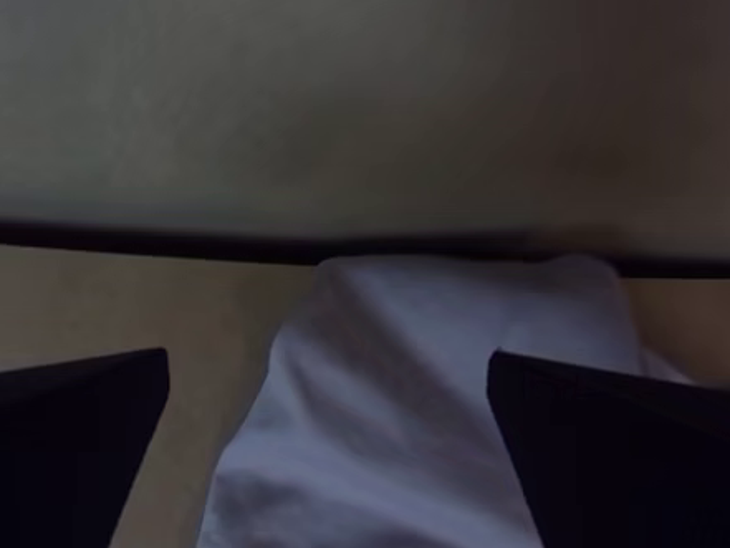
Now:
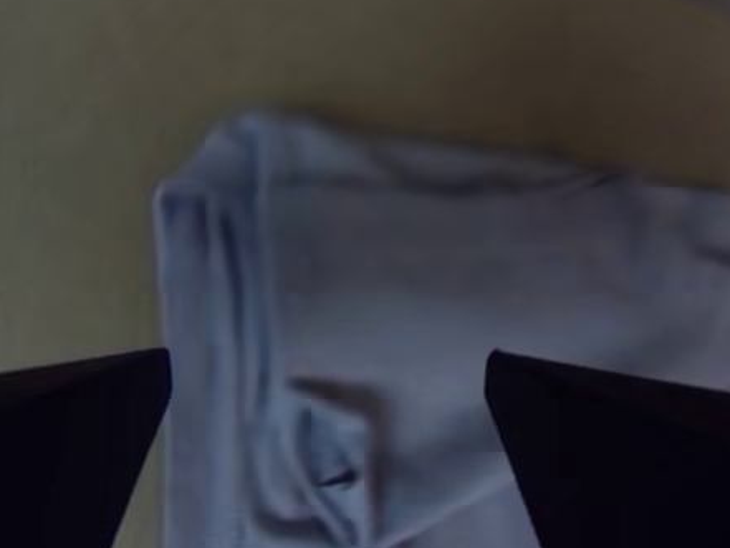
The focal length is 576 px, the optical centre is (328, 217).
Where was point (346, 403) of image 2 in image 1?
out of view
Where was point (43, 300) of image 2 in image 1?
out of view
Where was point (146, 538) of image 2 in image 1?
out of view
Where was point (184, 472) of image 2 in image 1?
out of view
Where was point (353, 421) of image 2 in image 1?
out of view
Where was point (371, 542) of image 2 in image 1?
out of view
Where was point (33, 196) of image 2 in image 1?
out of view
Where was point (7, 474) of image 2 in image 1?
on the gripper
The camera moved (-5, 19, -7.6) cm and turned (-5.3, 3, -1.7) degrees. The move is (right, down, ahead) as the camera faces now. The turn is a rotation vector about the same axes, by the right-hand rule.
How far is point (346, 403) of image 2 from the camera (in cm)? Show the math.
Same point in image 1: out of view, so can't triangulate
Depth ≈ 17.9 cm
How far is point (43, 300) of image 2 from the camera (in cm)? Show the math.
Same point in image 1: out of view, so can't triangulate
Depth ≈ 18.4 cm
